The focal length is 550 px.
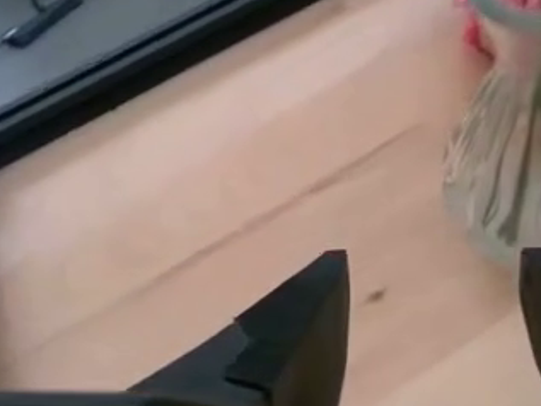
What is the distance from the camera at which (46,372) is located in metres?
0.23

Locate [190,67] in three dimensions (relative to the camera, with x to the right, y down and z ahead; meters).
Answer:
(-0.042, -0.074, 0.311)

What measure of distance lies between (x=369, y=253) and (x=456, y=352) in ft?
0.17

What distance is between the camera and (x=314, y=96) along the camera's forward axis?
26.9 cm

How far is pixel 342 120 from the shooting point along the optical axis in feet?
0.84

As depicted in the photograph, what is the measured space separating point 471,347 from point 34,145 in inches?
9.47

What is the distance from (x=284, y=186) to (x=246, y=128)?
4.4 cm

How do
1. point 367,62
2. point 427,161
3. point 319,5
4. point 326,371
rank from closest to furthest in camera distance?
point 326,371
point 427,161
point 367,62
point 319,5

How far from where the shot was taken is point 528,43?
0.12m

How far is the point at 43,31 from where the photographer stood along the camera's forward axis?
82.88 inches

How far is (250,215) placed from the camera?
242mm

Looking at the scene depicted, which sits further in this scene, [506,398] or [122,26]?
[122,26]

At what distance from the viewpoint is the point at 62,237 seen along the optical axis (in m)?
0.27

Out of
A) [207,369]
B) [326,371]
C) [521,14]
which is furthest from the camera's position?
[521,14]

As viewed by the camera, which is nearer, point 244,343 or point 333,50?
point 244,343

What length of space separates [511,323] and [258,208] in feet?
0.37

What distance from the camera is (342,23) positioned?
293 millimetres

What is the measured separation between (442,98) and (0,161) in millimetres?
224

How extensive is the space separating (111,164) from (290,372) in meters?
0.23

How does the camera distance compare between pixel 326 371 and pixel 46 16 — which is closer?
pixel 326 371

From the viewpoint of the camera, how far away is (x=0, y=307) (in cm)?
25.9

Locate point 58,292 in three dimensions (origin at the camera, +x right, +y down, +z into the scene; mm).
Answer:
(-86, 37, 253)

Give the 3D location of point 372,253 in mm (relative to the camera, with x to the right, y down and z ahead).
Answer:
(40, 19, 211)
